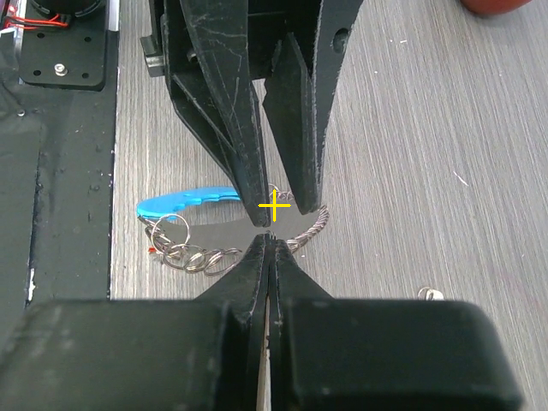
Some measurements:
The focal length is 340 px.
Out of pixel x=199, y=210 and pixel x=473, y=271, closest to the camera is pixel x=199, y=210.
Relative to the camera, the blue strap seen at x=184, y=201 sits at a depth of 30.0 centimeters.
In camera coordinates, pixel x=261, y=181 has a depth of 14.5 centimeters.
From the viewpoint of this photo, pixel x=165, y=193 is 30.8 centimeters away.
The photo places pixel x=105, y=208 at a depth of 29.3 centimeters.
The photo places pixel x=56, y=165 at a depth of 29.3 centimeters.
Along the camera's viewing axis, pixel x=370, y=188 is 35.6 centimeters out.
